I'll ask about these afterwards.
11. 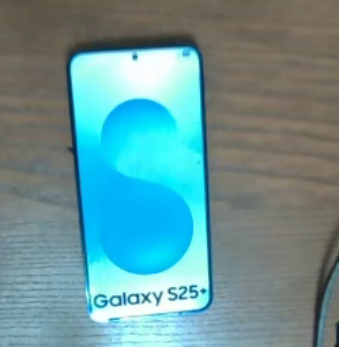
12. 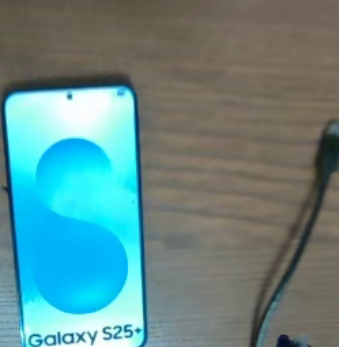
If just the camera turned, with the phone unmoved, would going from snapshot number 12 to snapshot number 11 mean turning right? No.
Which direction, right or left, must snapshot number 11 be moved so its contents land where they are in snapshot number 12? Left.
